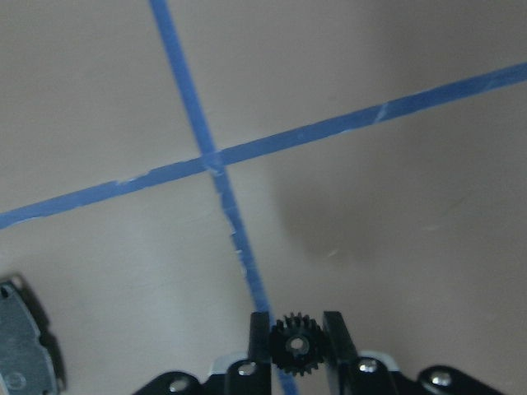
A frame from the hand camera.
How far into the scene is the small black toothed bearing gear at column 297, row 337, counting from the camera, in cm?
It's roughly 13.9 centimetres from the lens.
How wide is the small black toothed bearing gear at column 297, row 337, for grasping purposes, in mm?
19 millimetres wide.
